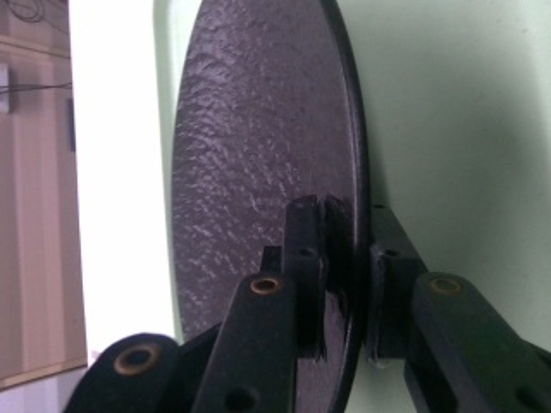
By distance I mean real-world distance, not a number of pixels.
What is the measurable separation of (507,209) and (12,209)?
1.63m

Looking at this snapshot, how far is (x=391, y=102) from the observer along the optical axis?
0.14 meters

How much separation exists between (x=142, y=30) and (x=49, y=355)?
1.41 metres

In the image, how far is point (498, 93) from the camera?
4.31 inches

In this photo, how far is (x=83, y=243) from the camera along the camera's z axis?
19.49 inches

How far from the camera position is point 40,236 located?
1421 mm

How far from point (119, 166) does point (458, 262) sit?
0.34 m

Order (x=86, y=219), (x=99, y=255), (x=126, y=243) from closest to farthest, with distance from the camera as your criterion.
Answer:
1. (x=126, y=243)
2. (x=99, y=255)
3. (x=86, y=219)

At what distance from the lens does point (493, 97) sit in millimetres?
111

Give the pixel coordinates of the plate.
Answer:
(266, 164)

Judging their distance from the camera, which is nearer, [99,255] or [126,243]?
[126,243]

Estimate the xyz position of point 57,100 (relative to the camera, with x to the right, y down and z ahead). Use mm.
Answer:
(-874, -426, 1547)

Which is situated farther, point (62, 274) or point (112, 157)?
point (62, 274)

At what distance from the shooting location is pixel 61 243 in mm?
1455

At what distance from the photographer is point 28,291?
1.36m

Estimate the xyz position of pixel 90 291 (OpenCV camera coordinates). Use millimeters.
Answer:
(-228, 106, 474)

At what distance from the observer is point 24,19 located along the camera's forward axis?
5.046 feet

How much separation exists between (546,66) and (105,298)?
0.44m
